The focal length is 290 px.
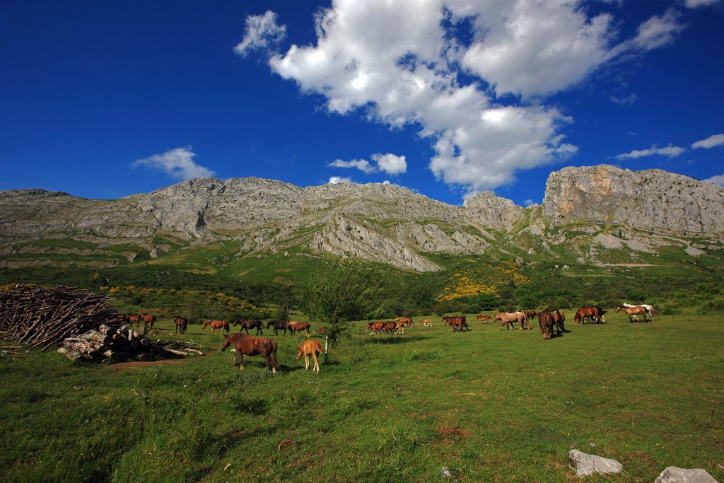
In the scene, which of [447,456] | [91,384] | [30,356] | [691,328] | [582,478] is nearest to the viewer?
[582,478]

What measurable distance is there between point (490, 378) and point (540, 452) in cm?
709

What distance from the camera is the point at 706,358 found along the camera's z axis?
14.2m

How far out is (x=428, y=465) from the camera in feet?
23.2

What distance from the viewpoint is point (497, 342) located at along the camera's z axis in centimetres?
2464

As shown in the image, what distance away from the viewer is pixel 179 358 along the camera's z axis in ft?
66.9

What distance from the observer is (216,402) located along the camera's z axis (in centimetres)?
1085

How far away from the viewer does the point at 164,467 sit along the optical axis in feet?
22.7

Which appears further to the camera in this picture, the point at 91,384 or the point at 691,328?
the point at 691,328

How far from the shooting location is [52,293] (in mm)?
19797

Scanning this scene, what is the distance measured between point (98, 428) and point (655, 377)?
20293 mm

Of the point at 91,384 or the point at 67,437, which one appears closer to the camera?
the point at 67,437

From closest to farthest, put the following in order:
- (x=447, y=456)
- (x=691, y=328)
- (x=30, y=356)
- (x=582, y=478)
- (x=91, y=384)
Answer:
(x=582, y=478) → (x=447, y=456) → (x=91, y=384) → (x=30, y=356) → (x=691, y=328)

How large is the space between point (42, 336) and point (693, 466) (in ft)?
98.2

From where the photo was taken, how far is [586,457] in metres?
6.56

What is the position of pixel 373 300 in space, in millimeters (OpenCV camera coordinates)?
(1189, 6053, 29734)

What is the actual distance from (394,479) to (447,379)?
896 cm

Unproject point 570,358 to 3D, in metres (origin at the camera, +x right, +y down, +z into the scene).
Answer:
(11.88, 6.69, 16.64)

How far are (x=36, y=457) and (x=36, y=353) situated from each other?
46.5 ft

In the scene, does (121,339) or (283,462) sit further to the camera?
(121,339)

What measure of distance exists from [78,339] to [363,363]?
1693 centimetres

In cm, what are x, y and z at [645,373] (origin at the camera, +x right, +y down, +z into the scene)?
(1249, 582, 1284)

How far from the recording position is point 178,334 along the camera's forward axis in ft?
106
